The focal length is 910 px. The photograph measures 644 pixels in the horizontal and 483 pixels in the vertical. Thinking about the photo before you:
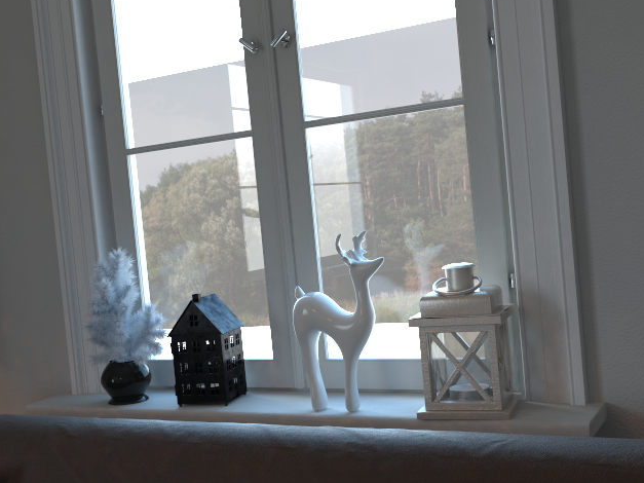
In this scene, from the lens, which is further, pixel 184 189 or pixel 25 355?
pixel 25 355

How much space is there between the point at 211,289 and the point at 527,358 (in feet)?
2.85

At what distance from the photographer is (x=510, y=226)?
2.12 metres

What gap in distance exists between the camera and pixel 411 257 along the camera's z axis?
2210mm

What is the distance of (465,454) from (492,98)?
89 cm

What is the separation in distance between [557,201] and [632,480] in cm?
72

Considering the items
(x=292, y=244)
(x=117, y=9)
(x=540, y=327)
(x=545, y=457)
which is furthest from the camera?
(x=117, y=9)

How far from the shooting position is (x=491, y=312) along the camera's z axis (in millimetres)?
1920

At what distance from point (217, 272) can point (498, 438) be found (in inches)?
42.7

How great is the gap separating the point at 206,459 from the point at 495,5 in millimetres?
1143

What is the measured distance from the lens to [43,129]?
104 inches

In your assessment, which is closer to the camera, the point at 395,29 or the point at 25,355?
the point at 395,29

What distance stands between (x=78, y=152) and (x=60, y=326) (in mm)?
522

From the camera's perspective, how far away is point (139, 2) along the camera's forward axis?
8.21ft

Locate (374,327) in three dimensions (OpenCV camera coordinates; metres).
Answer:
(0.13, 0.21, 2.26)

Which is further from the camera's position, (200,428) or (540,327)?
(540,327)

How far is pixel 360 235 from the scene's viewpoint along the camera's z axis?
2.10m

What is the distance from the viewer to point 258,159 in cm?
237

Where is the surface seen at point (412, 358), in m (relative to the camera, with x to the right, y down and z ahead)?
(0.22, 0.28, 2.23)

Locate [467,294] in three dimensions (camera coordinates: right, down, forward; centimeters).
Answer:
(30, 11, 194)

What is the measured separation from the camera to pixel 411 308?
7.28ft

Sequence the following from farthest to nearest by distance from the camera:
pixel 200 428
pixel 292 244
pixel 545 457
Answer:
pixel 292 244, pixel 200 428, pixel 545 457

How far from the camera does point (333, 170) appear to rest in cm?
228
